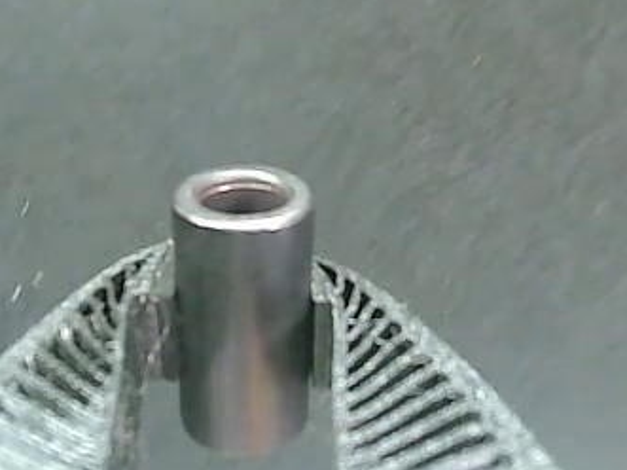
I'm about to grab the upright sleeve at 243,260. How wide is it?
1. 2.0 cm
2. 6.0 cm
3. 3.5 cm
1. 2.0 cm
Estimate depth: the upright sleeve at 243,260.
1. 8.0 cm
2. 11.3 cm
2. 11.3 cm
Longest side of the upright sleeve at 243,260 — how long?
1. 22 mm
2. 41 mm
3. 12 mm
2. 41 mm
